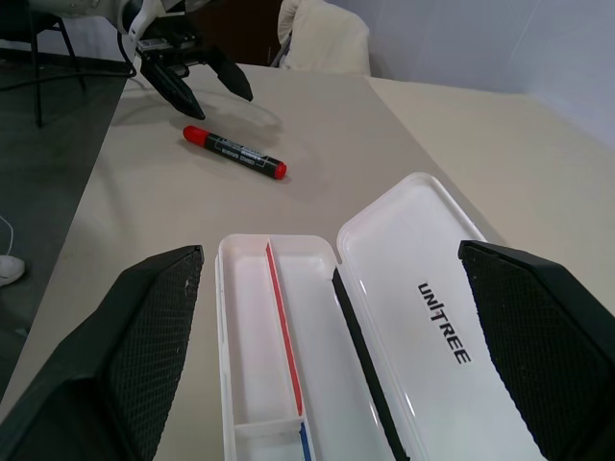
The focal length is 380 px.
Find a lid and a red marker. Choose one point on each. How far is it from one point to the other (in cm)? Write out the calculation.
Lid: at (413, 309), depth ≈ 22.1 cm
Red marker: at (274, 168), depth ≈ 37.1 cm
Difference across the image ≈ 14.1 cm
Depth difference = 37.1 - 22.1 = 15.0 cm
Total distance = √(difference across the image² + depth difference²) = √(14.1² + 15.0²) = 20.6 cm
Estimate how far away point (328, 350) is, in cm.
23.8
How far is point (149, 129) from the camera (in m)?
0.418
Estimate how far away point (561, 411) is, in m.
0.064
